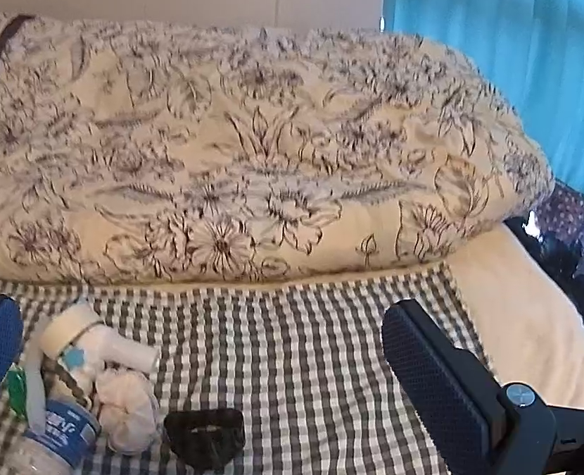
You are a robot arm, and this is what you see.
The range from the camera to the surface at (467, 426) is 0.08 metres.
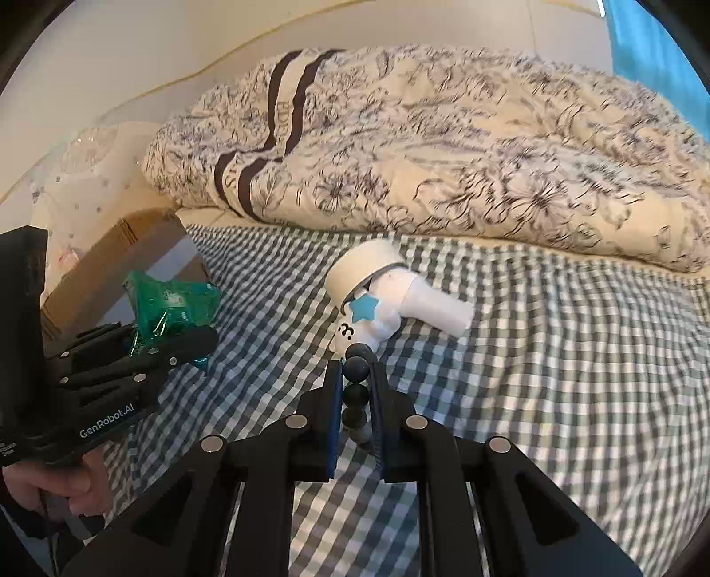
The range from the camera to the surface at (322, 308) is 0.30 metres.
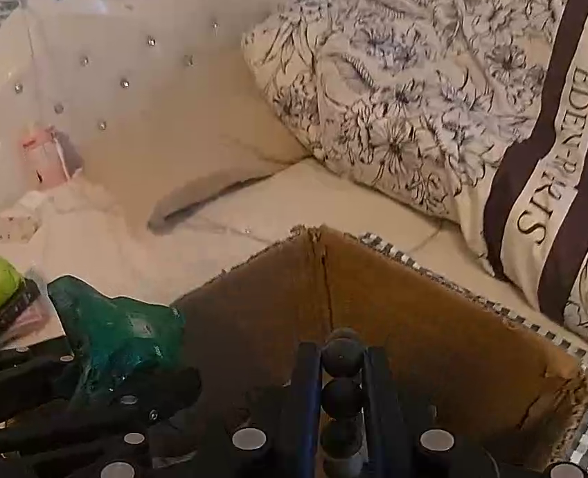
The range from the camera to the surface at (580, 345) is 0.34 metres.
